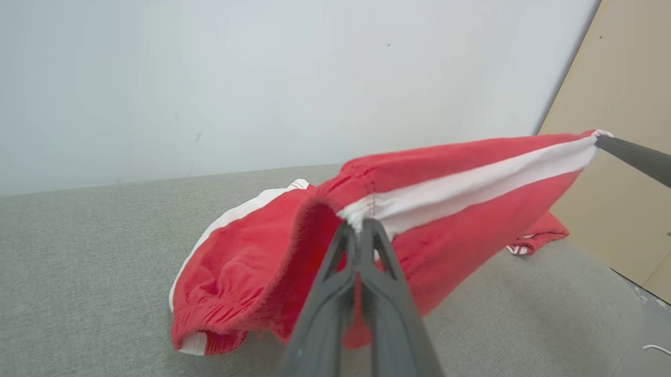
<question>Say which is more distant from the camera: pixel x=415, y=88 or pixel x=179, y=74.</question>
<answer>pixel x=415, y=88</answer>
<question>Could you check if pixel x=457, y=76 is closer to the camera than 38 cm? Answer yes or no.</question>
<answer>no</answer>
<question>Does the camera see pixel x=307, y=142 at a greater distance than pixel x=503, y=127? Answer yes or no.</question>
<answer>no</answer>
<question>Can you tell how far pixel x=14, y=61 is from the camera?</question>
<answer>42.6 cm</answer>
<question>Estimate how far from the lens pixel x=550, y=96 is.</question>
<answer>127.9 cm</answer>
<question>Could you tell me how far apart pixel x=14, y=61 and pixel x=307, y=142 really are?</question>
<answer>46.1 cm</answer>
